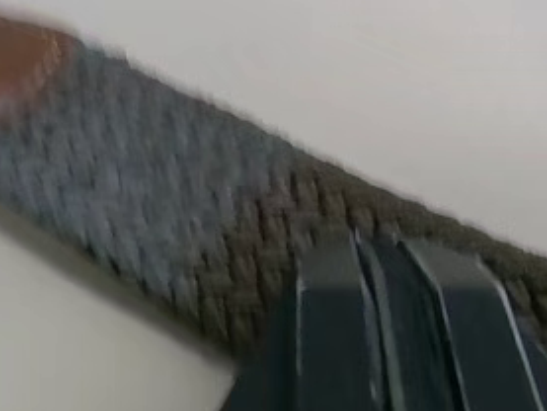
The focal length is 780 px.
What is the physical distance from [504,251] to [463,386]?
5.6 cm

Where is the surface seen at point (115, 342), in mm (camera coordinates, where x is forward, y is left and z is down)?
(106, 21, 19)

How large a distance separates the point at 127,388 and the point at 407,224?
4.8 cm

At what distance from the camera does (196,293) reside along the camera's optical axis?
11.4cm

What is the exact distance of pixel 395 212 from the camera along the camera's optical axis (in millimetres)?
120

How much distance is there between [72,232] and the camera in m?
0.121

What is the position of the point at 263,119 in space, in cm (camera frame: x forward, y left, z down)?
(11.6, 0.1, -1.3)

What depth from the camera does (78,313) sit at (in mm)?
109

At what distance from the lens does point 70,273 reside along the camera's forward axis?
11.7cm

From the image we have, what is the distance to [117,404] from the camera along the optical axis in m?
0.100

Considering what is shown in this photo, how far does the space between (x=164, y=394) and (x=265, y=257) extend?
27mm

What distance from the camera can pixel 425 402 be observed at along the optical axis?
0.059 m

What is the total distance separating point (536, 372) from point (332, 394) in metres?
0.018

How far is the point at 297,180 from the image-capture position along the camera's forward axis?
127mm

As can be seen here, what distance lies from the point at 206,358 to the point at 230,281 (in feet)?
0.042

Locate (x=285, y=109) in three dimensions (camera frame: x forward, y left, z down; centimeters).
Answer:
(11.7, -0.2, -1.4)

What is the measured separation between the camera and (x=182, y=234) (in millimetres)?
121
